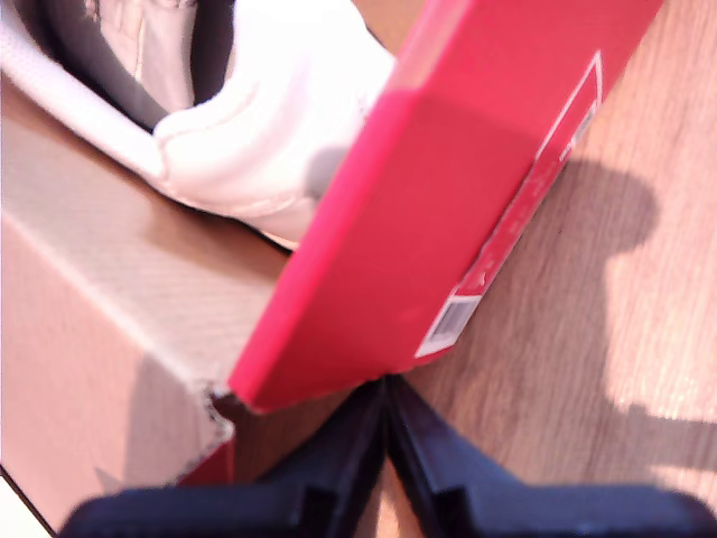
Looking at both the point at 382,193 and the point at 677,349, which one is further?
the point at 677,349

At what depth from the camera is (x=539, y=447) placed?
16.3 cm

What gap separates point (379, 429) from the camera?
11.1cm

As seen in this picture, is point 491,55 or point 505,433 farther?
point 505,433

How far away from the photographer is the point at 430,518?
3.02 inches

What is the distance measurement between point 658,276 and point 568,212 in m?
0.032

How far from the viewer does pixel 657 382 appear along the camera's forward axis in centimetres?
15.0

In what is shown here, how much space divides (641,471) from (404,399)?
0.288ft

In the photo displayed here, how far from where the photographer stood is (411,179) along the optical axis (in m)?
0.079

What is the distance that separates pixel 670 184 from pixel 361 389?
111 mm

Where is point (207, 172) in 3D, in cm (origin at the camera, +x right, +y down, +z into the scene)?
(-4.0, -2.6, 12.4)

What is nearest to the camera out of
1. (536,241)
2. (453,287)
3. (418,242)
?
(418,242)

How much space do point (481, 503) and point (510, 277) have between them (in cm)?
12.3

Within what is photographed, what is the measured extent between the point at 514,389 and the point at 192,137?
123 millimetres

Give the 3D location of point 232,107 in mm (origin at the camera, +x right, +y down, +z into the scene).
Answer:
(-32, -40, 117)

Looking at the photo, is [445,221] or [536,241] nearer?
[445,221]

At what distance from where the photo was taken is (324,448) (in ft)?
0.299

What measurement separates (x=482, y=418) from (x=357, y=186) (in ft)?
0.407

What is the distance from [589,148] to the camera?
161mm

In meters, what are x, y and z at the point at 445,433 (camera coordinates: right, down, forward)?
(0.014, 0.029, 0.096)

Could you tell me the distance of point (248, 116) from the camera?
0.118 meters

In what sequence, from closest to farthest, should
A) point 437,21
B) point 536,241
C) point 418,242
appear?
1. point 437,21
2. point 418,242
3. point 536,241

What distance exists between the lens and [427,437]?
94 millimetres
